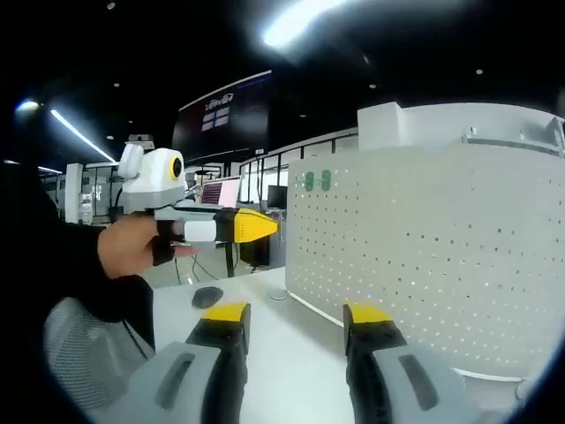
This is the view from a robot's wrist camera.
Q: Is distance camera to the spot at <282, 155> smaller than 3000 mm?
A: no
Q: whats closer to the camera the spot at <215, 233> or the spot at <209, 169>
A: the spot at <215, 233>
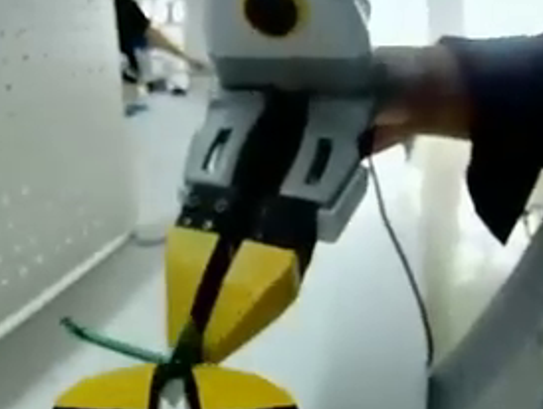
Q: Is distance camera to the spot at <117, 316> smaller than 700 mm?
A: yes
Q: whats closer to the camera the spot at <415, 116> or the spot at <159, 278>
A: the spot at <415, 116>
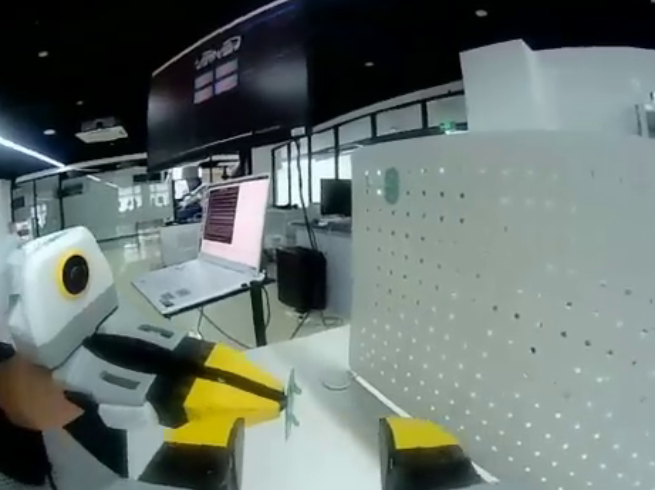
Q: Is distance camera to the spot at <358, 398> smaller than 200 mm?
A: no
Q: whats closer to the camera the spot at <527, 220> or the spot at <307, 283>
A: the spot at <527, 220>
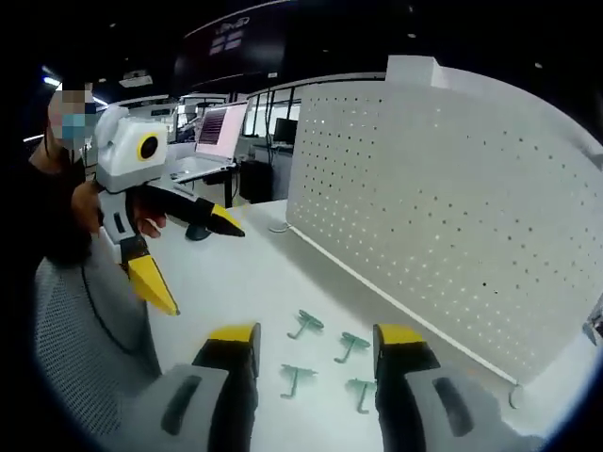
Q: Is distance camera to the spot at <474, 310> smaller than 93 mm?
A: no
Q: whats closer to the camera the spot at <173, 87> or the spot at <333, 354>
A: the spot at <333, 354>
